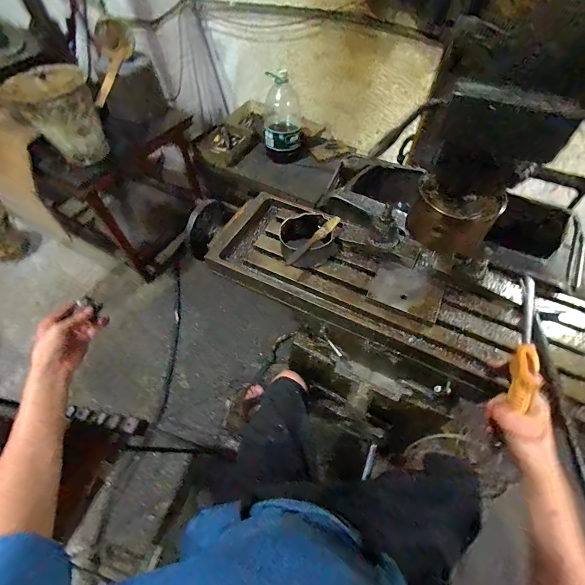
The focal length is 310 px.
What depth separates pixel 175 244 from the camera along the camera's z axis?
1763 mm

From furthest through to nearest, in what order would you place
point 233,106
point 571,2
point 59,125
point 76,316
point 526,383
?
point 233,106 > point 59,125 > point 76,316 > point 526,383 > point 571,2

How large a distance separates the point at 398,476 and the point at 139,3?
2.191 meters

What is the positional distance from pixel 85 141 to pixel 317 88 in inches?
45.58

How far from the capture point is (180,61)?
1760 millimetres

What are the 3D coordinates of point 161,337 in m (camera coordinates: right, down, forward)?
(-0.700, 0.242, 1.649)

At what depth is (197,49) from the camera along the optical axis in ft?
5.743

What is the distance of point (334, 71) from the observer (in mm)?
1566

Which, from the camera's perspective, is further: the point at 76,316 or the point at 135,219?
the point at 135,219

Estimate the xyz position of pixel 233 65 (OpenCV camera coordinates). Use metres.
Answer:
(-0.337, -1.312, 1.791)

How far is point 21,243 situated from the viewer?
1.743 meters

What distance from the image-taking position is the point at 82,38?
1.793m

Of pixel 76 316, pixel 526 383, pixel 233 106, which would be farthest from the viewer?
pixel 233 106

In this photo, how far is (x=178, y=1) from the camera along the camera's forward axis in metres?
1.594

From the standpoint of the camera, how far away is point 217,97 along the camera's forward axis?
6.316ft

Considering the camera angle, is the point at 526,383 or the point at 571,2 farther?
the point at 526,383

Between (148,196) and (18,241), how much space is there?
0.751 meters

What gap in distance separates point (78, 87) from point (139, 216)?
826 mm

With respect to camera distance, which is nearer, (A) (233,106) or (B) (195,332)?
(B) (195,332)

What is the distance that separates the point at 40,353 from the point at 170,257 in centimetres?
139.1

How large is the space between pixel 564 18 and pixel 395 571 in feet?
2.188

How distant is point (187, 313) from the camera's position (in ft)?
5.157

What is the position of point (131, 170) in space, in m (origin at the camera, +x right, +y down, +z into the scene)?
(-0.819, -0.623, 1.578)
